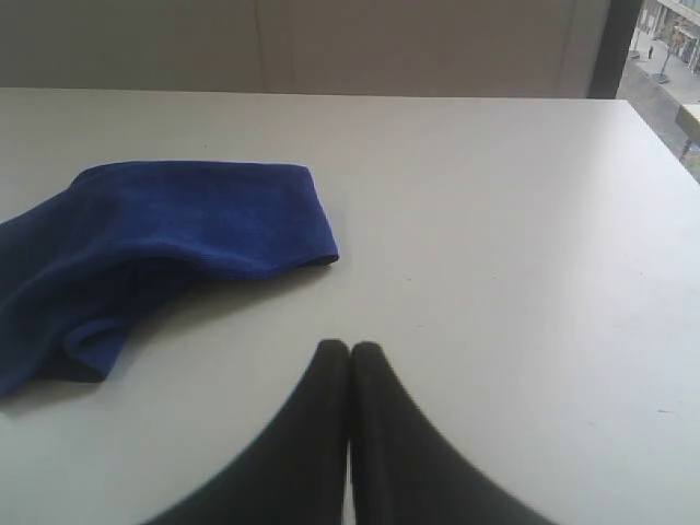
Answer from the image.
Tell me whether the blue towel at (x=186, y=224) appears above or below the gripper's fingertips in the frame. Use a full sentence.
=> The blue towel at (x=186, y=224) appears above the gripper's fingertips in the frame.
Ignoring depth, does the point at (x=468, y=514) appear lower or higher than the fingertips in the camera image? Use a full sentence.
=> In the camera image, the point at (x=468, y=514) appears lower than the fingertips.
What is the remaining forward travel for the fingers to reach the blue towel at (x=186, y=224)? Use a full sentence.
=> Looking down the gripper's axis, the fingertips are behind the blue towel at (x=186, y=224) by 257 mm.
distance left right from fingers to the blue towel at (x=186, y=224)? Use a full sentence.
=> To be in line with the blue towel at (x=186, y=224), the fingertips should slide 109 mm to the left.
